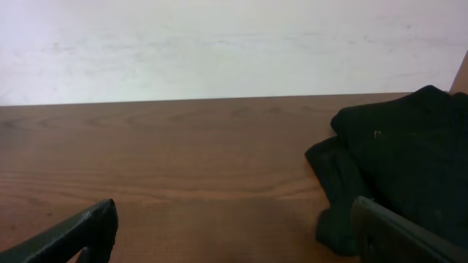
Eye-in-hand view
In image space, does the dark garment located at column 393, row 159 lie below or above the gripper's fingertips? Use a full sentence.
In the frame, the dark garment located at column 393, row 159 is above the gripper's fingertips.
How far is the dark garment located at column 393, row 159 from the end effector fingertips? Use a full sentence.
Measured at the fingertips, my distance to the dark garment is 27.5 centimetres.
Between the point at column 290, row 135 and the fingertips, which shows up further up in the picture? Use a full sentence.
The point at column 290, row 135 is further up in the picture.
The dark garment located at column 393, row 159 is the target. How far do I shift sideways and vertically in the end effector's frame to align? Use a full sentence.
To line the gripper up with the dark garment located at column 393, row 159 in its own frame, it should move 19.6 centimetres to the right and 8.0 centimetres down.
